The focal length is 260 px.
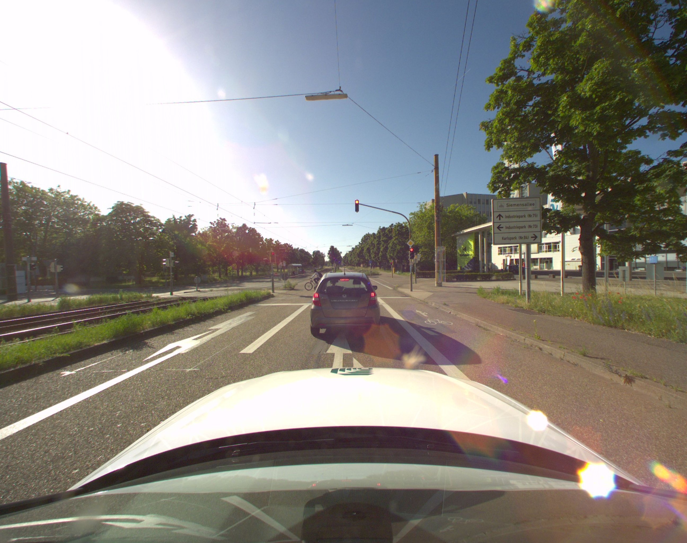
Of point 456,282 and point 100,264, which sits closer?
point 456,282

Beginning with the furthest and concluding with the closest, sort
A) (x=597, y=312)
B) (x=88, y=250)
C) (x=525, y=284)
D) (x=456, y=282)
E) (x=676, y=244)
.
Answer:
(x=88, y=250)
(x=456, y=282)
(x=525, y=284)
(x=676, y=244)
(x=597, y=312)

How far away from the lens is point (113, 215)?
38.0 m

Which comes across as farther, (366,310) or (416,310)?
(416,310)

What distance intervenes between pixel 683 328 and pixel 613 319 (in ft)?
4.74

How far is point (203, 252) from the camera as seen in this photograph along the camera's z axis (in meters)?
46.8

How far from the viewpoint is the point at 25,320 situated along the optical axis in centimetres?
946

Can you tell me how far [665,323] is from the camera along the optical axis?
5.48m

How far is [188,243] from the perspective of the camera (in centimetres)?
4175

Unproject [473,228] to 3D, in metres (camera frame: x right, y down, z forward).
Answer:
(21.68, -7.10, 44.44)

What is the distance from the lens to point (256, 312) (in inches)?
384

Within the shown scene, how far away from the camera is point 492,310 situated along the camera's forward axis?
357 inches

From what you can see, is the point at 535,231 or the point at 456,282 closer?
the point at 535,231

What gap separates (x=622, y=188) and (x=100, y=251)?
5217cm

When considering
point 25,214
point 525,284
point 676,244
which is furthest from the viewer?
point 25,214

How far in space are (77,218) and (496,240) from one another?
62734mm

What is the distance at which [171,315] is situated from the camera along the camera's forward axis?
7652 millimetres

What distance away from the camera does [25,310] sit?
10502 mm

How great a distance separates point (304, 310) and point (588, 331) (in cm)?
846

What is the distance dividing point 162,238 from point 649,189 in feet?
167

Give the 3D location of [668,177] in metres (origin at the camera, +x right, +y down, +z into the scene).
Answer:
(9.85, -2.81, 7.92)

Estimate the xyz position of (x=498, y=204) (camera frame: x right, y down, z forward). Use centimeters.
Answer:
(588, -252, 1009)

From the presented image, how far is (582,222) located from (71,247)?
5402 cm
